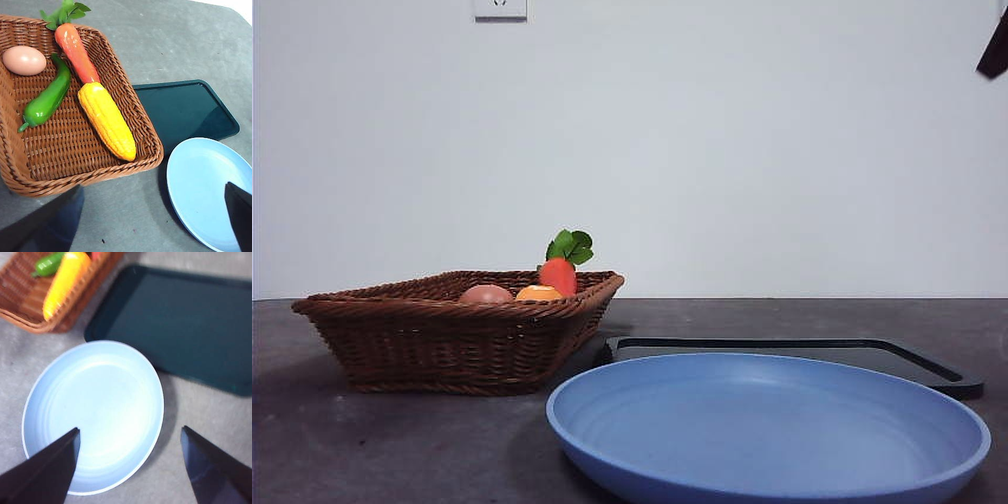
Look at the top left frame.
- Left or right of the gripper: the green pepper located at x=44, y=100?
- Left, as far as I can tell.
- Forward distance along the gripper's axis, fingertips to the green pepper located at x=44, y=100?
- Something like 22.6 centimetres.
